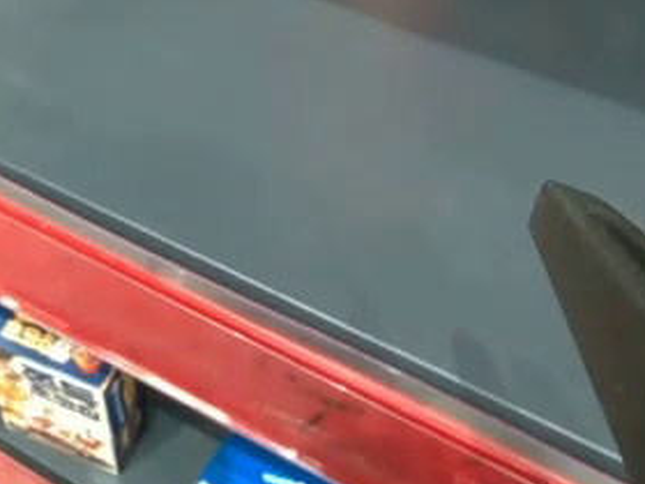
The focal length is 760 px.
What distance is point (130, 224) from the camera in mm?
259

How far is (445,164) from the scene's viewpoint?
30.0cm

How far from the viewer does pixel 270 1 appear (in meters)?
0.333

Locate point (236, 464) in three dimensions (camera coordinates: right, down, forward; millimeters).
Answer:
(-56, 140, 477)

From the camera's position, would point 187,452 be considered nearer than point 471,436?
No

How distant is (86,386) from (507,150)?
0.312 meters

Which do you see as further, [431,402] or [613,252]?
[431,402]

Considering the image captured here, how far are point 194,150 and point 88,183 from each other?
4.2 cm

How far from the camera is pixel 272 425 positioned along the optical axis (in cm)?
27.0

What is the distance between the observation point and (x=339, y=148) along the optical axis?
0.967ft

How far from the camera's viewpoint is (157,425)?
1.969 ft

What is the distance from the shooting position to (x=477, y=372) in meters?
0.255

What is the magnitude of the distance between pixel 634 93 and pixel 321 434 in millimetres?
197

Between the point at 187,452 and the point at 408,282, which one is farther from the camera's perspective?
the point at 187,452

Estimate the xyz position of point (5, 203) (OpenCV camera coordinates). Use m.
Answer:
(-0.119, -0.014, 0.267)

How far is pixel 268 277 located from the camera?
259mm

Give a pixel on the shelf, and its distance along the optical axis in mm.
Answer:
(224,88), 300 mm

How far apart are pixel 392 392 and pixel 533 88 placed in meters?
0.150
